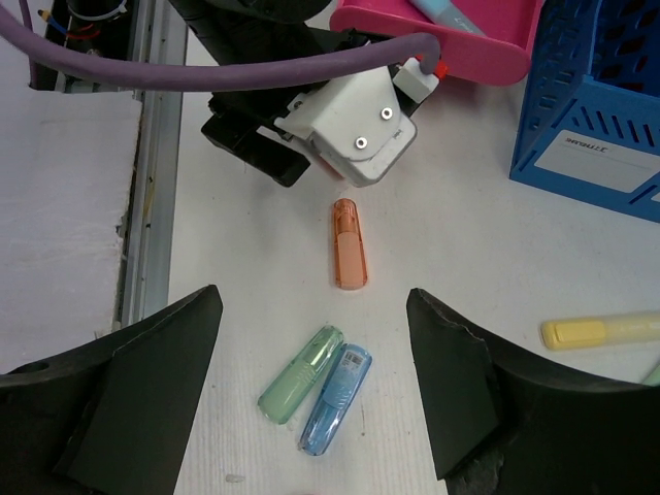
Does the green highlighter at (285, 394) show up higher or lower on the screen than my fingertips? Lower
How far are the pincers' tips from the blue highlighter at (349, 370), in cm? 17.7 centimeters
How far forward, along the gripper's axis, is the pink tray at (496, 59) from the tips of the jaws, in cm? 26.0 centimeters
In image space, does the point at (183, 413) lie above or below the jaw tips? Below
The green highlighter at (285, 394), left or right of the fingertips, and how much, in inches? Left 1.1 inches
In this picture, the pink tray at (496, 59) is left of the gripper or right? Right
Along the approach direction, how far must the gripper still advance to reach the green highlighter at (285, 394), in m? 0.027 meters
